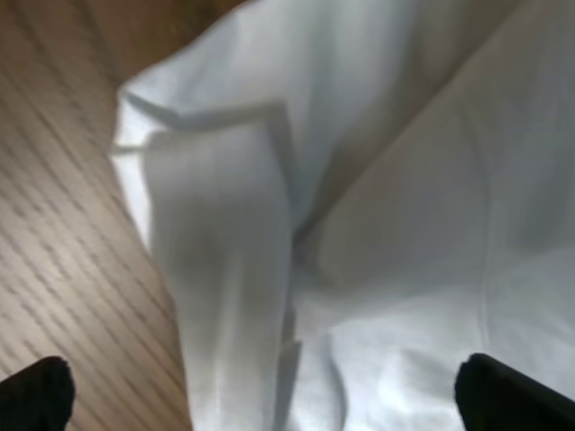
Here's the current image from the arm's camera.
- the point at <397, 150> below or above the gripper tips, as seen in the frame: above
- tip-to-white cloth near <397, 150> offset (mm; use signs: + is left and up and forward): -40, 37, 55
